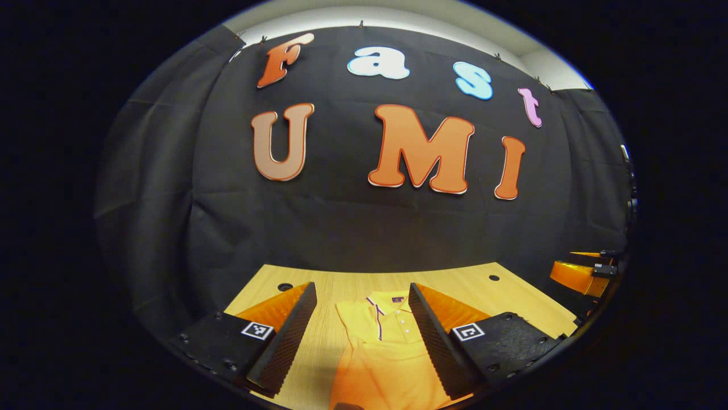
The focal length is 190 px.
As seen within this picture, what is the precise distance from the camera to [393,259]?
0.678 m

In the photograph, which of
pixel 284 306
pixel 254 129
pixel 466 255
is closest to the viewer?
pixel 284 306

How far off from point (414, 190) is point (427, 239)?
22.0 cm

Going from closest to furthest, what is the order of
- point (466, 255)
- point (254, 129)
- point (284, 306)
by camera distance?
point (284, 306) < point (254, 129) < point (466, 255)

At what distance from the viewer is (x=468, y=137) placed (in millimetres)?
518

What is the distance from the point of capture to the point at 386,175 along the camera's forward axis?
0.562 m

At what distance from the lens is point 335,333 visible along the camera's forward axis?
366mm

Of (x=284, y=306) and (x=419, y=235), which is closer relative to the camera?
(x=284, y=306)

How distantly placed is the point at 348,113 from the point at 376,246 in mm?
533

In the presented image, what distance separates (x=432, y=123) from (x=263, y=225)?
734mm

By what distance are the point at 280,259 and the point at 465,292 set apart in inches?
29.18

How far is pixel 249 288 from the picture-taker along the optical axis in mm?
491

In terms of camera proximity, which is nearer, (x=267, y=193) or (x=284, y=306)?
(x=284, y=306)

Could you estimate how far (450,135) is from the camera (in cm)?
52.0

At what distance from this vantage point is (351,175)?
567 millimetres

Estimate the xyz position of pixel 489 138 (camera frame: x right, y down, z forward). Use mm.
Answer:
(476, -306, 514)

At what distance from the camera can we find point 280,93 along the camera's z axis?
47.7cm

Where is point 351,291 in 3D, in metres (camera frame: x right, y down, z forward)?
(-0.040, 0.316, 0.572)

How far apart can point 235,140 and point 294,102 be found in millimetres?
274

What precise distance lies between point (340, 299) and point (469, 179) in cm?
63.9

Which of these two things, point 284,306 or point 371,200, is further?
point 371,200

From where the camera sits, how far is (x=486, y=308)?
42.2cm

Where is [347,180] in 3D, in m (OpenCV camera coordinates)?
(-0.048, -0.107, 0.572)
